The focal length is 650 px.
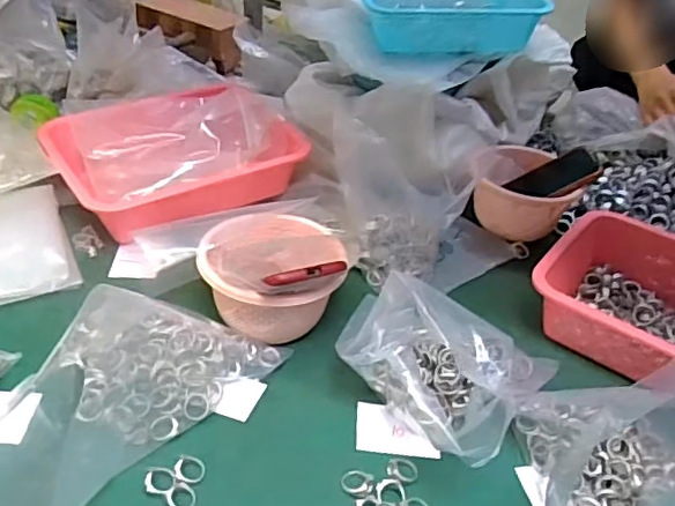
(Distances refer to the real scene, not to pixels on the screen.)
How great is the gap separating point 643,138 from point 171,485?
828mm

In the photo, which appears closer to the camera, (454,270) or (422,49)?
(454,270)

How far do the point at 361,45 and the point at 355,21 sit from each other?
0.164 feet

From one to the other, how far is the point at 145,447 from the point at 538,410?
36.3 cm

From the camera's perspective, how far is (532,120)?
111.8 centimetres

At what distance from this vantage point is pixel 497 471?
0.576 metres

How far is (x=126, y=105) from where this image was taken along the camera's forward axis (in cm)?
88.7

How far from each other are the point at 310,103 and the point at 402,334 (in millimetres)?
505

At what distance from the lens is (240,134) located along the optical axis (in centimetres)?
81.5

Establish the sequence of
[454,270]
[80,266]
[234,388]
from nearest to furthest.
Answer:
[234,388]
[80,266]
[454,270]

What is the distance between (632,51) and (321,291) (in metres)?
0.916

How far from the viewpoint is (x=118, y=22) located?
97.4 centimetres

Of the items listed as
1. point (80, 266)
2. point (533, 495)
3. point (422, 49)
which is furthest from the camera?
point (422, 49)

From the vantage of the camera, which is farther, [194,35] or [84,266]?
[194,35]

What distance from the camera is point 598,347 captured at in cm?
70.8

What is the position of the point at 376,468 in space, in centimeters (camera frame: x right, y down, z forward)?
(3.3, 18.6, 55.8)

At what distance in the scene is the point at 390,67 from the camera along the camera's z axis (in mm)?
899

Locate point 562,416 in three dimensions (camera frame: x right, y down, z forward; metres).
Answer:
(0.211, 0.154, 0.609)

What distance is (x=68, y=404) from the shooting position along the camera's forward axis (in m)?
0.571

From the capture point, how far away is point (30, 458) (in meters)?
0.528

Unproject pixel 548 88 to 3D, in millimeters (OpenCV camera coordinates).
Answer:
(368, -288, 1131)

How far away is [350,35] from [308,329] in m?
0.473

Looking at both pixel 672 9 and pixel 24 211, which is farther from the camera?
pixel 672 9
